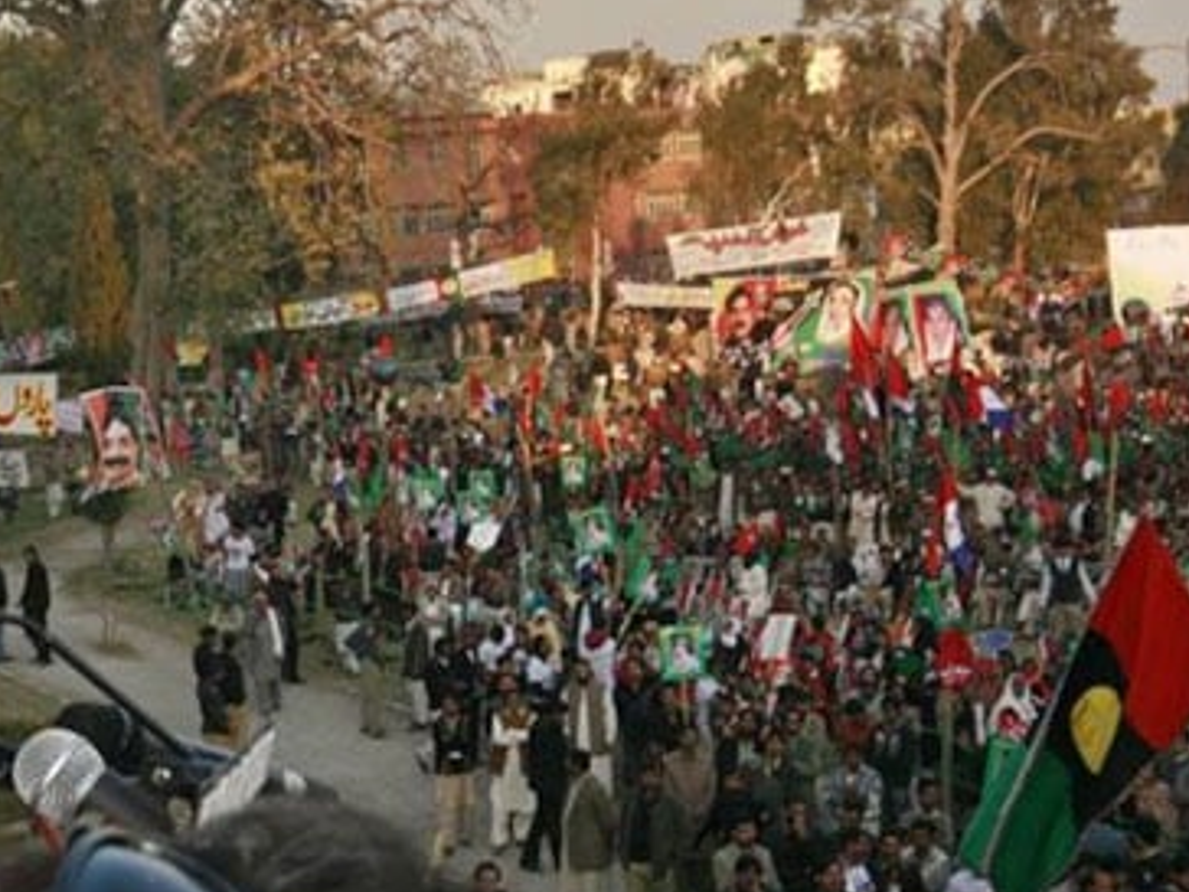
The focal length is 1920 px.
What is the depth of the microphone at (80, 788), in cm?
150.8
